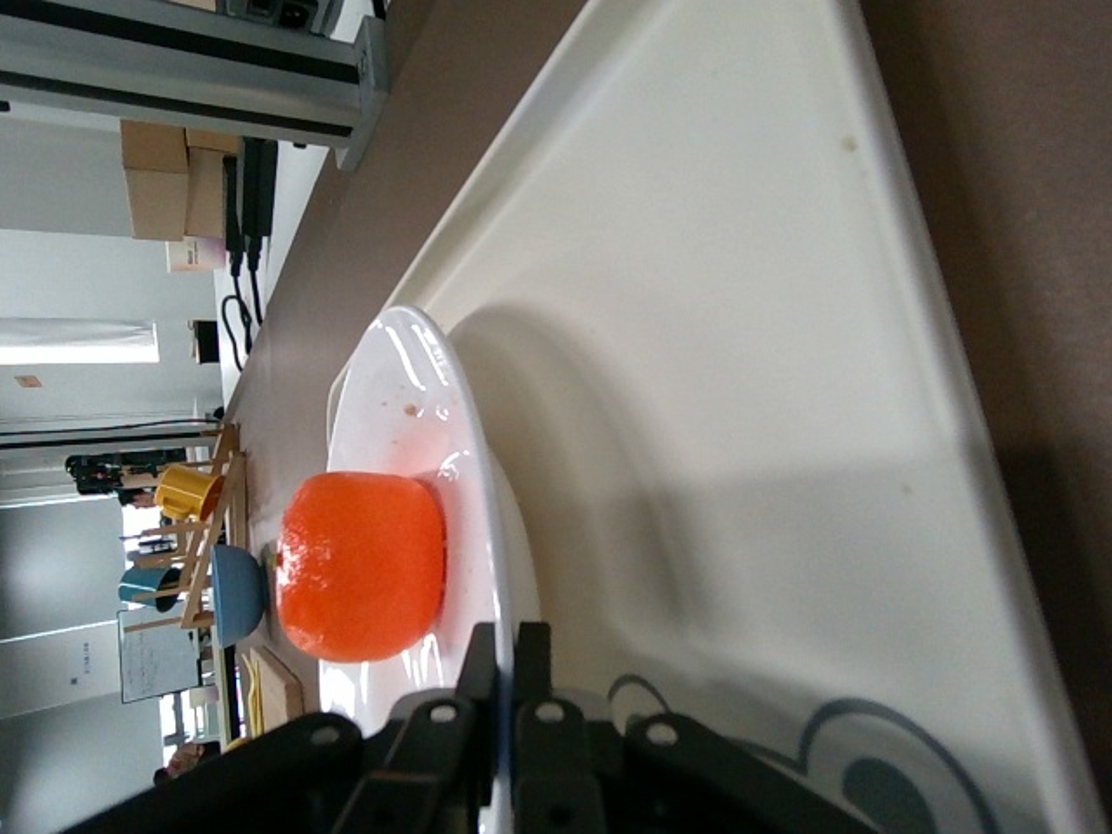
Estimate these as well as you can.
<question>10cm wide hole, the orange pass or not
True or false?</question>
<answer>true</answer>
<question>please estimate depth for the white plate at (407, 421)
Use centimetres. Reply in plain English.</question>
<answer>Looking through the camera, the white plate at (407, 421) is about 25.9cm away.</answer>
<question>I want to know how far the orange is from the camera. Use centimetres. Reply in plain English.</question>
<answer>The estimated depth of the orange from the camera is 21.9cm.</answer>
